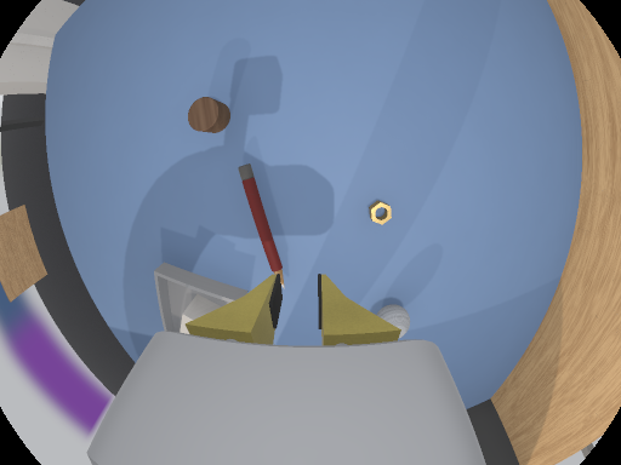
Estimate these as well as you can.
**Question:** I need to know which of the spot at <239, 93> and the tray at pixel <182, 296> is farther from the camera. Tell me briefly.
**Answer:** Looks like the tray at pixel <182, 296>.

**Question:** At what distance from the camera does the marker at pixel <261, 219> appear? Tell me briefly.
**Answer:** The camera is 204 mm from the marker at pixel <261, 219>.

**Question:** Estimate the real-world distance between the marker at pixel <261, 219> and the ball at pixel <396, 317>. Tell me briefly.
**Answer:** 173 mm

